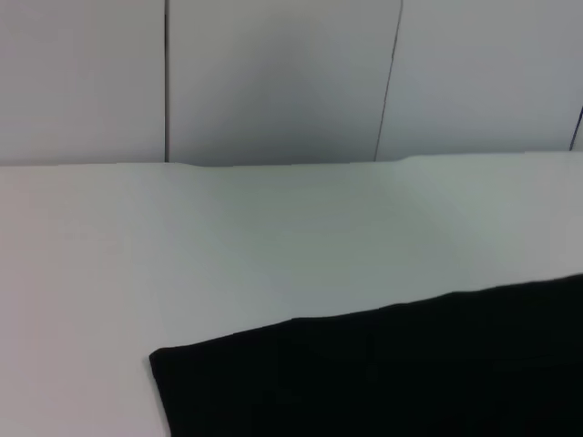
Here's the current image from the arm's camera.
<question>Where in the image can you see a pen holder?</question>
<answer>Pen holder not visible.</answer>
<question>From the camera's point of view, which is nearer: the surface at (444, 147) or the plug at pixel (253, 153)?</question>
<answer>Not in frame.</answer>
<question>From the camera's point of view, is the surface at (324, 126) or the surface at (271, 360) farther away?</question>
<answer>The surface at (324, 126).</answer>
